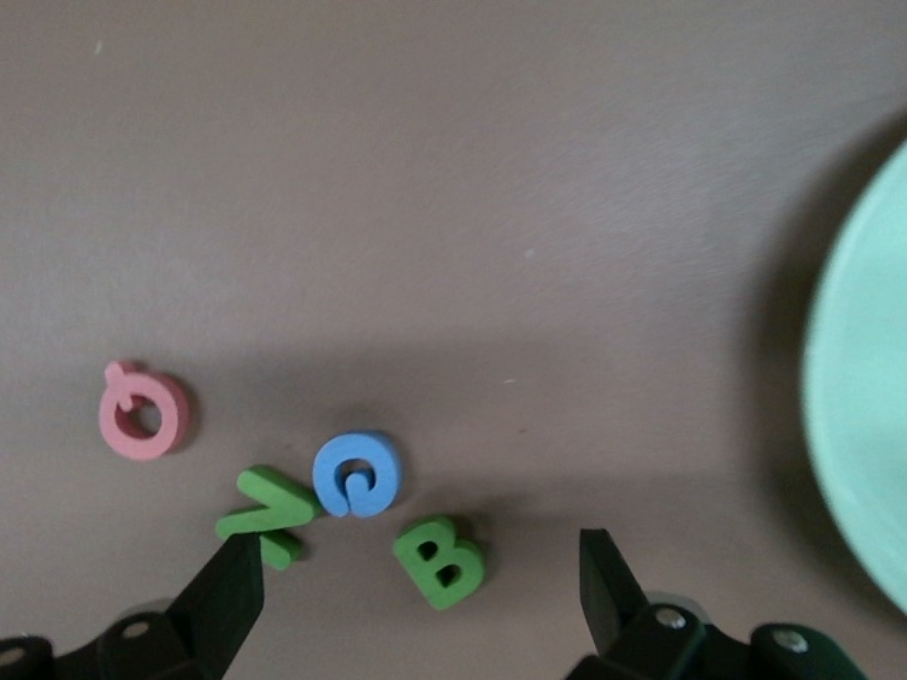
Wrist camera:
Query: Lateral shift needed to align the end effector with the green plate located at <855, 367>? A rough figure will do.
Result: right 14cm
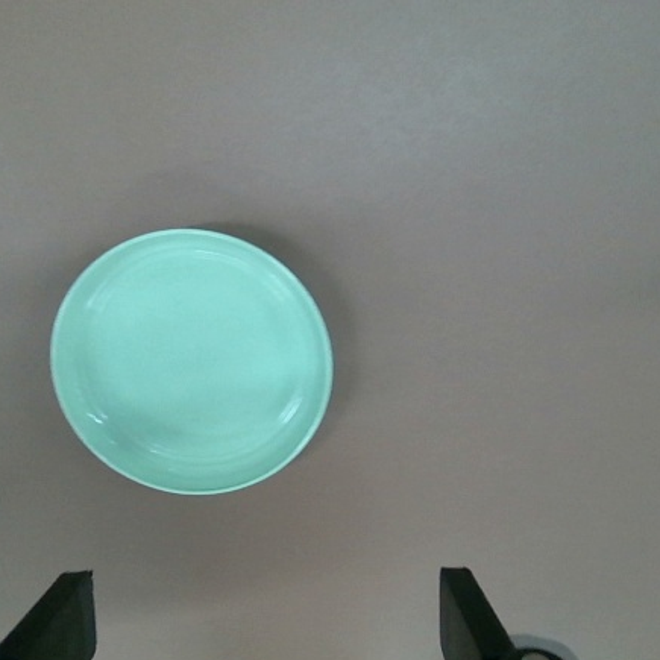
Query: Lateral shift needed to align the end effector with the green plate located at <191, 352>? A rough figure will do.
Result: left 7cm
